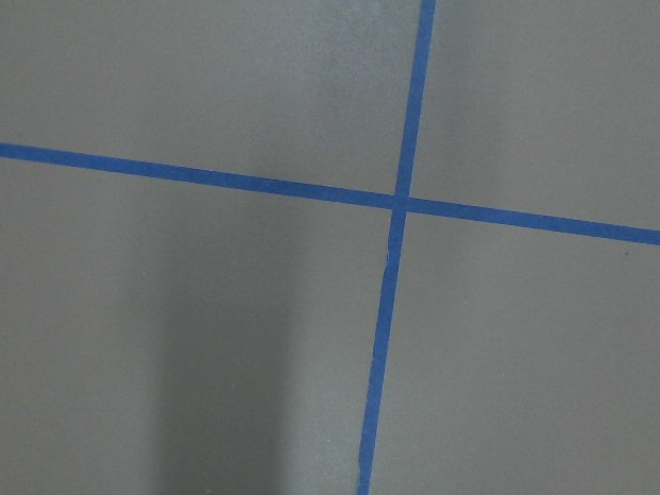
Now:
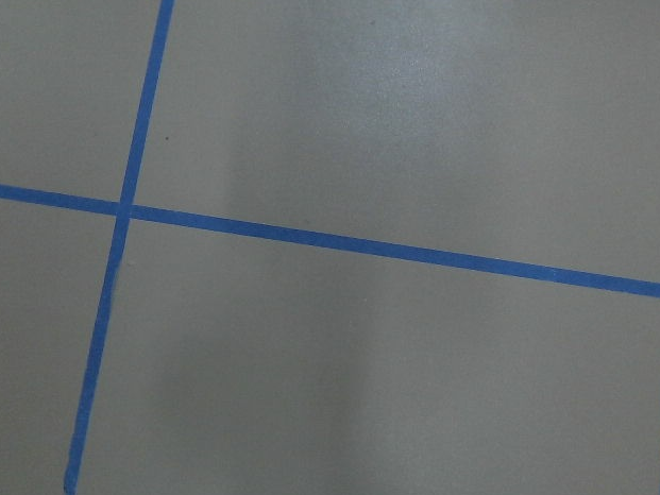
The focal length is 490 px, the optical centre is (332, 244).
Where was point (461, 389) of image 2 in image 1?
[179, 301]
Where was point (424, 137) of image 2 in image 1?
[144, 47]
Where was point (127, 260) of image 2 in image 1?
out of view
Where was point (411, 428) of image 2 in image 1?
[129, 340]
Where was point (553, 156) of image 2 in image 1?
[275, 66]
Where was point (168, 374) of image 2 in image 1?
out of view
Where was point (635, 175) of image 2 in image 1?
[357, 84]
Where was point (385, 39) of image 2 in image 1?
out of view
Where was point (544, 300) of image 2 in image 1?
[263, 211]
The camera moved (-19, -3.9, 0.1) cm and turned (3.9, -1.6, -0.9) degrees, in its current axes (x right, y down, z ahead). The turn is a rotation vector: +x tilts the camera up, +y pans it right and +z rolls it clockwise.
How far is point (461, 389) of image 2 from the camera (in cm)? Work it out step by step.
Same point in image 1: (179, 301)
Lens distortion: small
Corrected for the turn = (179, 301) rotated by (-3.9, 1.6, 0.9) degrees = (191, 332)
Parallax in x = 191 - 461 = -270 px
Pixels from centre = 191 - 332 = -141 px
Depth = (focal length * move right - pixels from centre * move ahead) / parallax = (490 * (-19) - (-141) * 0.1) / (-270) = (-9310 - (-14.1)) / (-270) = -9295.9 / (-270) = 34.4 cm
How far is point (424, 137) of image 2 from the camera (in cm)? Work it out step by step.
Same point in image 1: (144, 47)
Lens distortion: small
Corrected for the turn = (144, 47) rotated by (-3.9, 1.6, 0.9) degrees = (167, 84)
Parallax in x = 167 - 424 = -257 px
Pixels from centre = 167 - 332 = -165 px
Depth = (focal length * move right - pixels from centre * move ahead) / parallax = (490 * (-19) - (-165) * 0.1) / (-257) = (-9310 - (-16.5)) / (-257) = -9293.5 / (-257) = 36.2 cm
